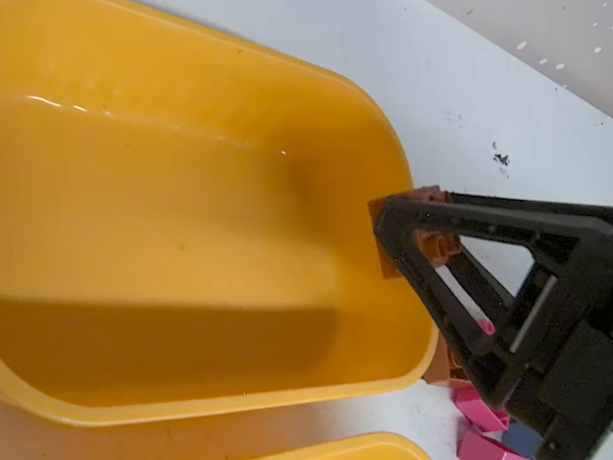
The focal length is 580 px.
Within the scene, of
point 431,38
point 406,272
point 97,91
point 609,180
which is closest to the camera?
point 406,272

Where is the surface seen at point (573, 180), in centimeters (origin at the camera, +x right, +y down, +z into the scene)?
(29.2, -5.0, 68.5)

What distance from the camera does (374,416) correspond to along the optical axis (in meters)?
0.360

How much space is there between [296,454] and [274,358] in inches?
3.55

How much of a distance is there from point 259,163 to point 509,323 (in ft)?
0.624

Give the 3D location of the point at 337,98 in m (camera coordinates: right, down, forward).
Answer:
(0.016, -0.069, 0.337)

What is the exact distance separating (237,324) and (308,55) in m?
0.211

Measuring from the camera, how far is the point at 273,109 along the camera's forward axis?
13.19 inches

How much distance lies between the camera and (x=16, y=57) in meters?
0.243

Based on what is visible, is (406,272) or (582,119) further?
(582,119)

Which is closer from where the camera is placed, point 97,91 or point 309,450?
point 309,450

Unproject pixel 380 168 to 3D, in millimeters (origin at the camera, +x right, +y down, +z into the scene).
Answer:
(42, -34, 354)

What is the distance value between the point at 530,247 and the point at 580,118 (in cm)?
62.5

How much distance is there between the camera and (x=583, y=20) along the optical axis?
678 mm

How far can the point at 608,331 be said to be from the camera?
190 millimetres

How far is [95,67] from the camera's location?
26.8cm

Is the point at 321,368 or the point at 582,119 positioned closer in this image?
the point at 321,368

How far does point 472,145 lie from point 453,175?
5.6cm

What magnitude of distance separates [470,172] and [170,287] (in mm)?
335

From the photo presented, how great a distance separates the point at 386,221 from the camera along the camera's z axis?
0.236 m

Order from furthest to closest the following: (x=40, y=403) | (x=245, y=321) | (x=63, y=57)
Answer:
(x=245, y=321)
(x=63, y=57)
(x=40, y=403)

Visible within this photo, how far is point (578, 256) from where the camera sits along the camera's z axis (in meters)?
0.194

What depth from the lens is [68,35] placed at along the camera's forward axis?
0.247 m
